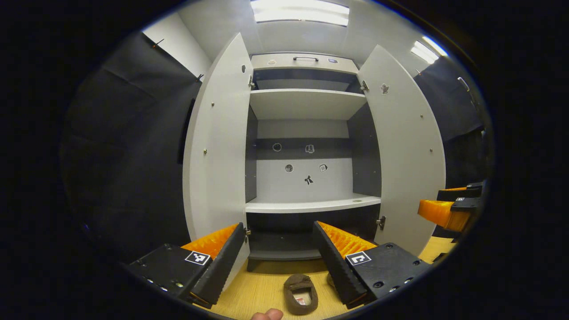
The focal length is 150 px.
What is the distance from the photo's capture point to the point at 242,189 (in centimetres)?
38.9

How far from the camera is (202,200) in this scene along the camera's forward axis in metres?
0.179

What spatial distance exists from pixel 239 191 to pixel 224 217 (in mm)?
118

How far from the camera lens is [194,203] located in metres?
0.159

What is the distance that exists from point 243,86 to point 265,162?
417 mm

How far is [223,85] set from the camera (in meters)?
0.241

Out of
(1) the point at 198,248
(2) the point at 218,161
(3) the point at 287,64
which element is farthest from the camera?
(3) the point at 287,64

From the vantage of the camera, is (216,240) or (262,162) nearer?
(216,240)

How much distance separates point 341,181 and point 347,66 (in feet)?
2.137

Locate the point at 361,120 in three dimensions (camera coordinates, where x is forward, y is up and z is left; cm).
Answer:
(52.6, 20.7, -33.9)

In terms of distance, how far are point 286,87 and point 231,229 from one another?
72.5 cm

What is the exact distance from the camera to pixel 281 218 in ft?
2.110

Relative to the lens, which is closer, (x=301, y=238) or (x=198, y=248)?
(x=198, y=248)

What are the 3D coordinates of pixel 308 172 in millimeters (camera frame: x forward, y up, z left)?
(677, -58, -124)

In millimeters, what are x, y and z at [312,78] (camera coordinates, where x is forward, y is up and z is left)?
(557, 449, -141)

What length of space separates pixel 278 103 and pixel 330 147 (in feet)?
1.135

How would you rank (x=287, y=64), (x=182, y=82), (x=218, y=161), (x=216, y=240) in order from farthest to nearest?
(x=182, y=82), (x=287, y=64), (x=218, y=161), (x=216, y=240)

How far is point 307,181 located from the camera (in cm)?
67.5

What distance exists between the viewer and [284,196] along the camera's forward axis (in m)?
0.675

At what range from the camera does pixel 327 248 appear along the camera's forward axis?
9.5 cm

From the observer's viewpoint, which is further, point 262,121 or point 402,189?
point 262,121

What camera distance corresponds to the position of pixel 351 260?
2.43 inches

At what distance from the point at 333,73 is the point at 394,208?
65.9 centimetres
